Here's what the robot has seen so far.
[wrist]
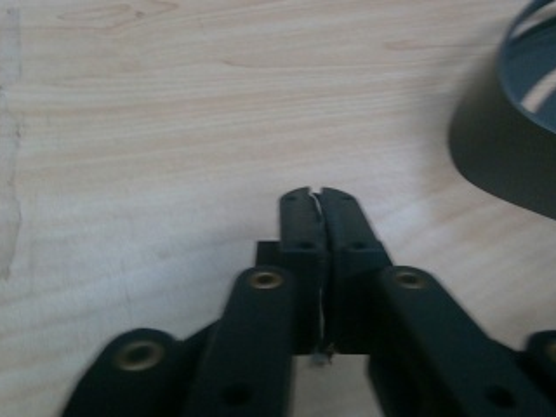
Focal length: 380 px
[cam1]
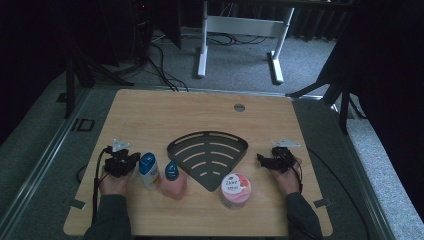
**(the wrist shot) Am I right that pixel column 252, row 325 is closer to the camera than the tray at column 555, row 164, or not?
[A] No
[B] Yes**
[B] Yes

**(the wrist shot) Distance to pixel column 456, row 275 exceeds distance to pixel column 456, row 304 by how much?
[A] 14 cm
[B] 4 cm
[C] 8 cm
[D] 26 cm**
[C] 8 cm

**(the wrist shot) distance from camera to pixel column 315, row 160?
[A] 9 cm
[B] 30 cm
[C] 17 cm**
[C] 17 cm

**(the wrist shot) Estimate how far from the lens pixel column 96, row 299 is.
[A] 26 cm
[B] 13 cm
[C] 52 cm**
[B] 13 cm

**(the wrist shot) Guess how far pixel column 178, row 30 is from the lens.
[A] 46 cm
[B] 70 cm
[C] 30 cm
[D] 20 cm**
[D] 20 cm

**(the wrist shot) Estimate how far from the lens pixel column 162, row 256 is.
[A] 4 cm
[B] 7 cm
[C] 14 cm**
[C] 14 cm

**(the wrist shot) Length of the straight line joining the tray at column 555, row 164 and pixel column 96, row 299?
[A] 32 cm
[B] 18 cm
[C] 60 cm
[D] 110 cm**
[B] 18 cm

